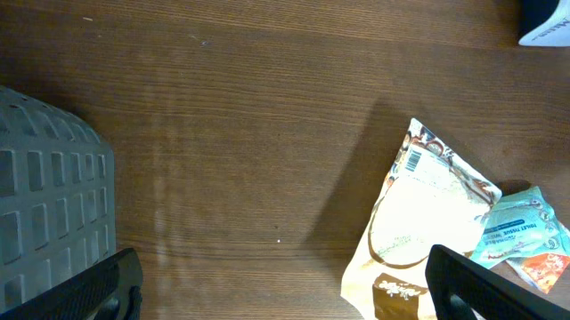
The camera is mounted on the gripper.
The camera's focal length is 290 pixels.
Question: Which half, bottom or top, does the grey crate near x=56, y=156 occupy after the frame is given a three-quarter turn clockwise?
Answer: bottom

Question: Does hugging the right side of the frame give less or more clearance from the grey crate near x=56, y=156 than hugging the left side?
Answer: more

